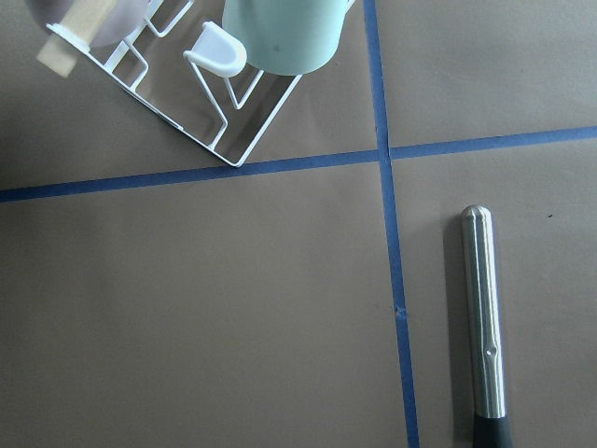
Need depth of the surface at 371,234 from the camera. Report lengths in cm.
around 36.3 centimetres
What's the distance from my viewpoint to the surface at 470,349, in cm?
around 36.1 centimetres
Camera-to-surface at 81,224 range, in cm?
around 35.5 centimetres
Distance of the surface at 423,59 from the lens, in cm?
around 35.8 centimetres
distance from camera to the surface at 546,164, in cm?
around 36.4 centimetres
